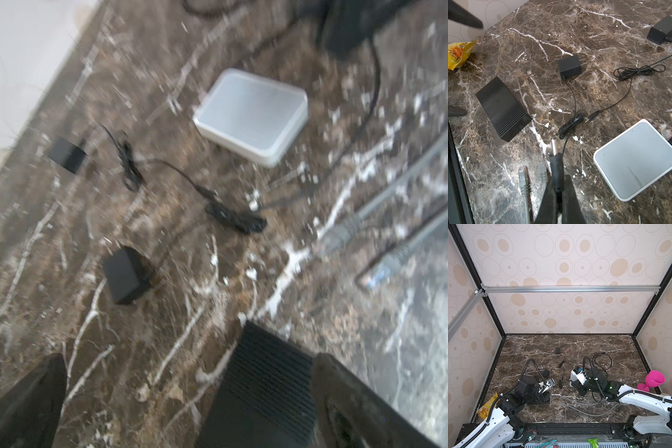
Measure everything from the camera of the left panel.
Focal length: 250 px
1. How do I reposition the tool tip sideways and up or down so it's aimed at the switch at (x=261, y=387) in m? A rough figure will do. Answer in JSON. Use signs: + is right and up.
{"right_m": 0.05, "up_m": -0.09}
2. How deep is the switch at (x=261, y=387) relative to the fingertips, in the gripper's pointing direction in m? A rough figure will do. Answer in JSON.
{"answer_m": 0.05}
